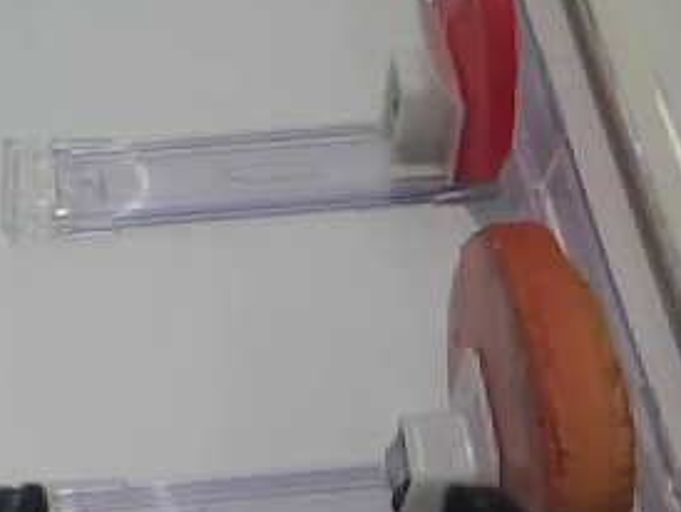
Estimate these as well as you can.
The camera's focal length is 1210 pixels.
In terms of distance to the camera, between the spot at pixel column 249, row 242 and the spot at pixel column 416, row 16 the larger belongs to the spot at pixel column 416, row 16.
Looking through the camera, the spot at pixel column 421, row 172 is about 41.0 cm away.
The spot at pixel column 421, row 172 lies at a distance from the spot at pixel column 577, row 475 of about 17.7 cm.
